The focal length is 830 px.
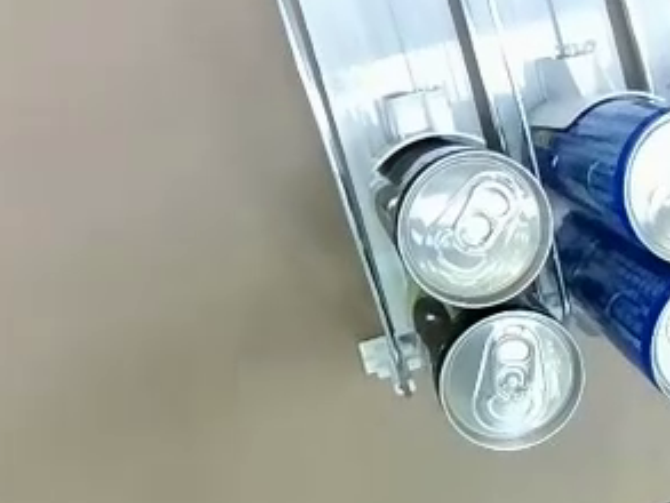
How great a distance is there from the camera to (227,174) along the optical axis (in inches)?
15.26

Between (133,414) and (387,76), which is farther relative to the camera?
(133,414)

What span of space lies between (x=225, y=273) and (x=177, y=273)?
23mm

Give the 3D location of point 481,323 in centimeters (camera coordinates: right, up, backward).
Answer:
(4.9, -2.4, -27.7)

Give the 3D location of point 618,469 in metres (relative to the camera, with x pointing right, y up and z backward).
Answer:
(0.157, -0.117, -0.427)

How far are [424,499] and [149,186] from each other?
0.709 feet

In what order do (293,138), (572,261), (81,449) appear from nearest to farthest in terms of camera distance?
(572,261) < (293,138) < (81,449)

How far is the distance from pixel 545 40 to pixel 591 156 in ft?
0.37

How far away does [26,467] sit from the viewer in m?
0.42

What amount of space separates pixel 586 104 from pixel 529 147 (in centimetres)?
3.5

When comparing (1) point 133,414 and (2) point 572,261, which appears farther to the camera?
(1) point 133,414

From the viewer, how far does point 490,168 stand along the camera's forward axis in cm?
26.8

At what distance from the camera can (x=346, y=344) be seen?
40.7 centimetres

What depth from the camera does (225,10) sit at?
14.61 inches

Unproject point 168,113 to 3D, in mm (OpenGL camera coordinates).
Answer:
(-77, 66, -380)

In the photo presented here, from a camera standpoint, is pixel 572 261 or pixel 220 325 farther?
pixel 220 325

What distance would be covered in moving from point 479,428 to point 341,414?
0.14 m

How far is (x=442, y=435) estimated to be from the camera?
419 mm

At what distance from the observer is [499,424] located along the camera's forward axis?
11.14 inches

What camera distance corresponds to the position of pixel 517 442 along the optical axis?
0.28 m

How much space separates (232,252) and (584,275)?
0.539ft

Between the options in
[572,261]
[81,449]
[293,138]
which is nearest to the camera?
[572,261]

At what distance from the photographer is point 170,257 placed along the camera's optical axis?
39.5cm
